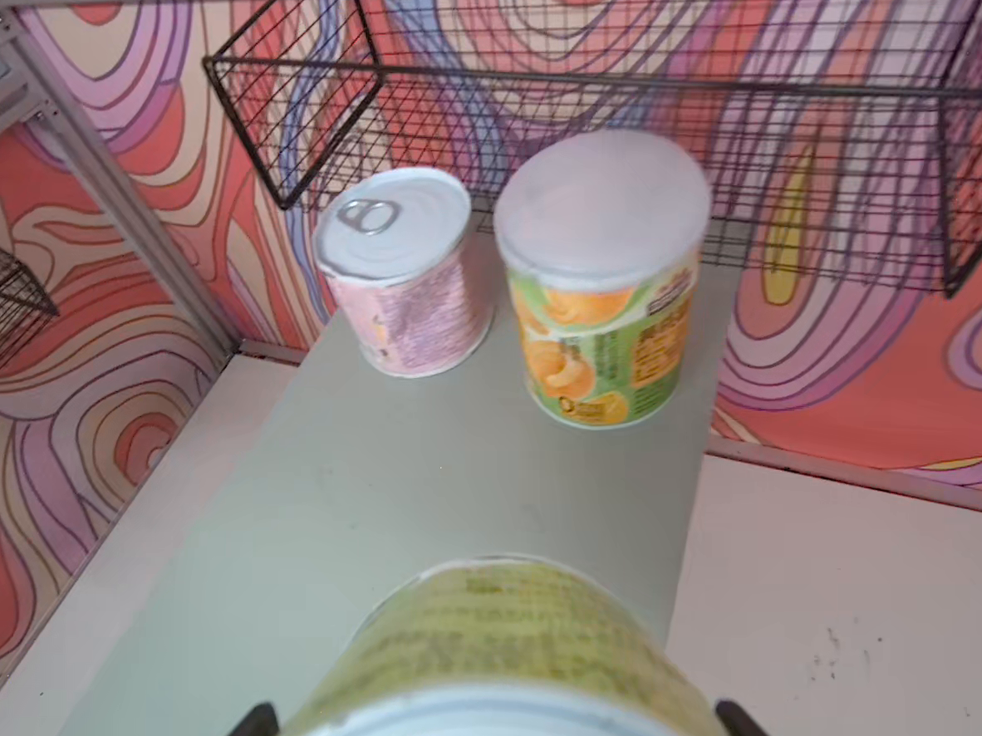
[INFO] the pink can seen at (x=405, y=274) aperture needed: 6.3 centimeters.
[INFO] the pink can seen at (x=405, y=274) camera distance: 23.9 centimeters.
